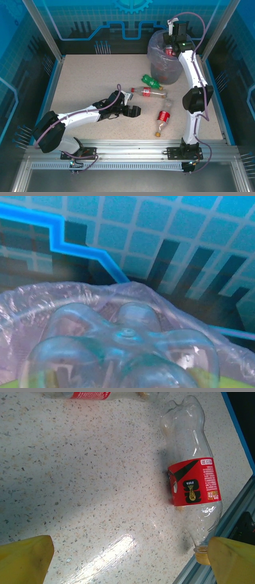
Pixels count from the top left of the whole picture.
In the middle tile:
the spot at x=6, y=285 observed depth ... 31.0 centimetres
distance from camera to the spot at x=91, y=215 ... 23.1 centimetres
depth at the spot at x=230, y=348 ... 18.0 centimetres
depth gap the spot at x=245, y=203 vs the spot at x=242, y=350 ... 4.0 centimetres
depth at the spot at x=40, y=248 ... 26.2 centimetres
